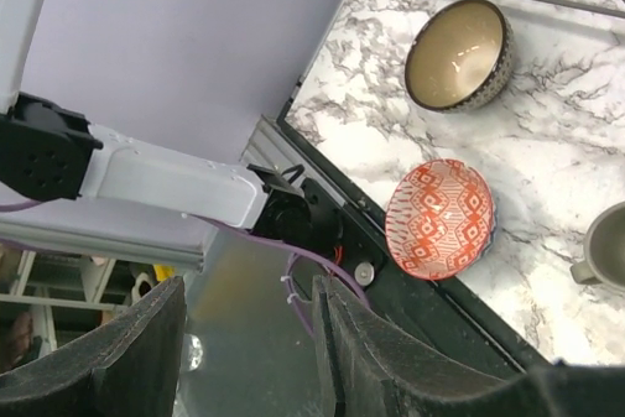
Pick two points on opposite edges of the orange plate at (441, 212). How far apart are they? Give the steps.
Actual size ~ 11.6 cm
Edge pixels: (439, 160), (439, 279)
Size in the image = 279 - 160 = 119 px
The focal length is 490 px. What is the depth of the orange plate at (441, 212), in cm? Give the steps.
Distance from the camera = focal length * actual size / size in the image = 490 * 11.6 / 119 = 47.8 cm
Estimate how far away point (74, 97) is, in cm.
70.0
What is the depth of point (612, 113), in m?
0.41
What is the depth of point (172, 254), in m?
0.91
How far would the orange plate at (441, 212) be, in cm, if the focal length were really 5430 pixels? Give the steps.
Distance from the camera = focal length * actual size / size in the image = 5430 * 11.6 / 119 = 529.3 cm
